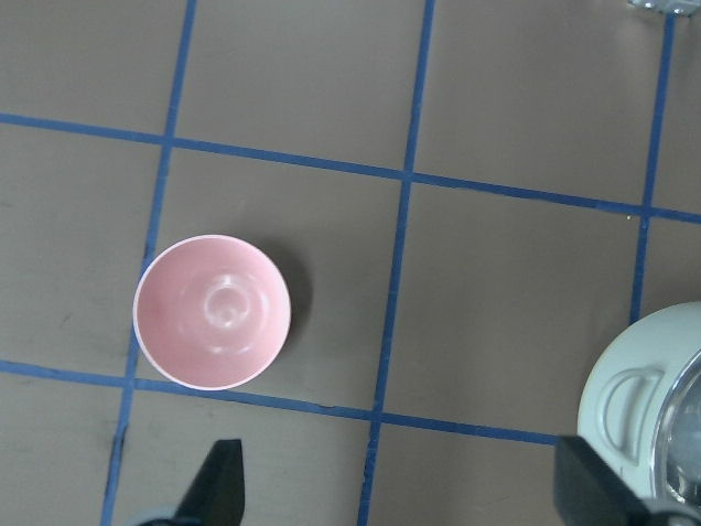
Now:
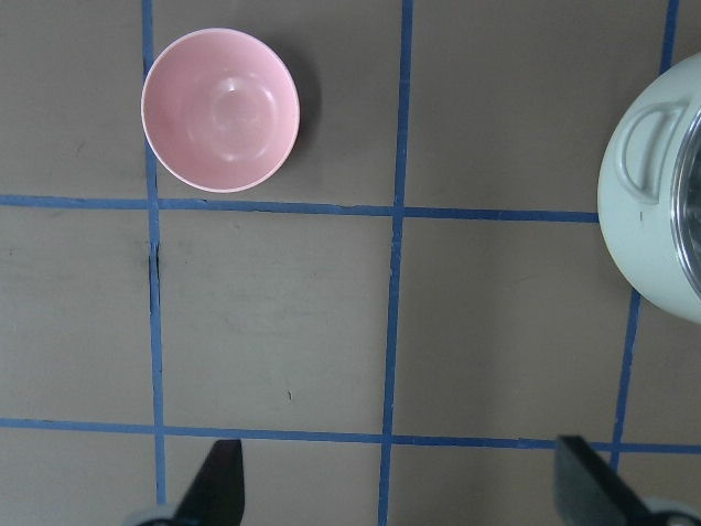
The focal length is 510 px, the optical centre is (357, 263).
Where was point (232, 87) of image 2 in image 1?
[227, 281]
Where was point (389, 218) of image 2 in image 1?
[367, 423]
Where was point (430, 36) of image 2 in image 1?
[421, 254]
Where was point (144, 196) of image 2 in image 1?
[122, 374]
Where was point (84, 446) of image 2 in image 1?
out of view
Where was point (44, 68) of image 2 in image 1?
[47, 240]
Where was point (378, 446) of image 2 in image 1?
out of view
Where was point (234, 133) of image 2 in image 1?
[222, 324]
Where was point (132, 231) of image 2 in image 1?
[102, 408]
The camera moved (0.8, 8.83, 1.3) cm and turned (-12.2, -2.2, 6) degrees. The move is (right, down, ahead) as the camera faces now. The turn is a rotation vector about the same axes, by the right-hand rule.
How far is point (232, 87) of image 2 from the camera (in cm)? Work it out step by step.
Match in image 1: (227, 281)
Lens distortion: small
Without the rotation = (227, 281) rotated by (12.2, 2.2, -6) degrees = (243, 185)
Shift in y = 185 − 87 = 98 px
Pixels from centre = 185 − 263 = -78 px
Depth = (focal length × move down − pixels from centre × move ahead) / shift = (510 × 8.83 − (-78) × 1.3) / 98 = (4503.3 − (-101.4)) / 98 = 4604.7 / 98 = 47.0 cm
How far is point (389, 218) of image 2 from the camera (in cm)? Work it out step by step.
Match in image 1: (367, 423)
Lens distortion: small
Without the rotation = (367, 423) rotated by (12.2, 2.2, -6) degrees = (396, 307)
Shift in y = 307 − 218 = 89 px
Pixels from centre = 307 − 263 = 44 px
Depth = (focal length × move down − pixels from centre × move ahead) / shift = (510 × 8.83 − 44 × 1.3) / 89 = (4503.3 − 57.2) / 89 = 4446.1 / 89 = 50.0 cm
